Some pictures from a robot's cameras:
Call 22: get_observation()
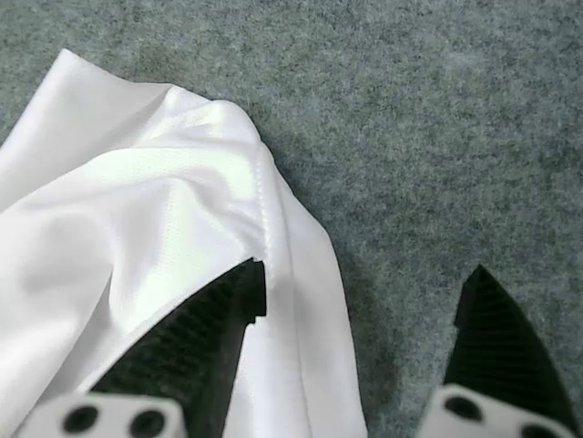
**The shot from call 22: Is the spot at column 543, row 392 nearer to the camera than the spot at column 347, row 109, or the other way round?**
the spot at column 543, row 392

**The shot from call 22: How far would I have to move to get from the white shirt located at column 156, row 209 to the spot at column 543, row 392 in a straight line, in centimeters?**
13.3 cm

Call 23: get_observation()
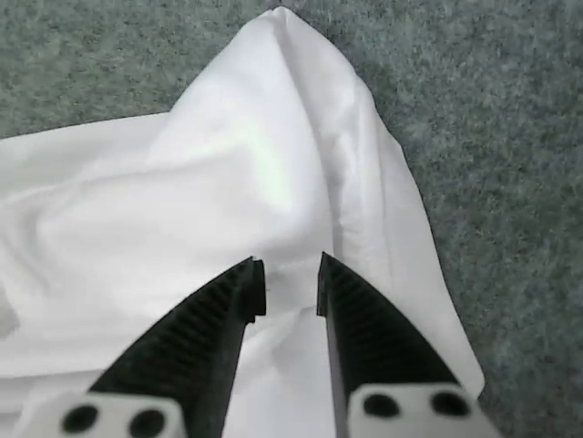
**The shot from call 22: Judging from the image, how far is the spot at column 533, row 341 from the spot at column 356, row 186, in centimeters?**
9.0 cm

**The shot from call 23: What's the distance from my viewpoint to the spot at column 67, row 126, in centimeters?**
16.4 cm

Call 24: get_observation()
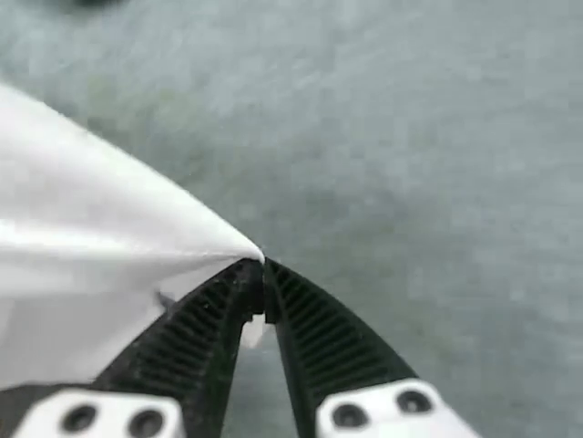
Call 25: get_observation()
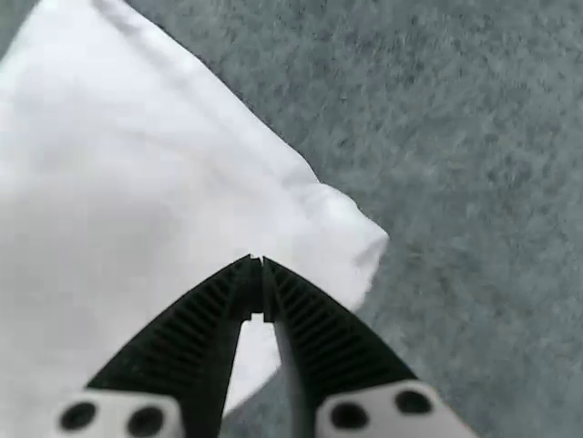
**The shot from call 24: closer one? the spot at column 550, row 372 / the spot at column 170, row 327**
the spot at column 170, row 327

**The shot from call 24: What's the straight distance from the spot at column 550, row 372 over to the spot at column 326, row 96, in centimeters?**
19.7 cm

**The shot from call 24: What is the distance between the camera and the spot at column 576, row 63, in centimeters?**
24.8 cm

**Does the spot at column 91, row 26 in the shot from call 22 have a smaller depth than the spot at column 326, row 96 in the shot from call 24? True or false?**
true

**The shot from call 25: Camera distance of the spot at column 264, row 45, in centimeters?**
18.0 cm

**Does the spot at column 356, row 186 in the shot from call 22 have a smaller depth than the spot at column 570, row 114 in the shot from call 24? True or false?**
true

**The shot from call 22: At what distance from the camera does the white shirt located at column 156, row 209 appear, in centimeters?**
16.0 cm

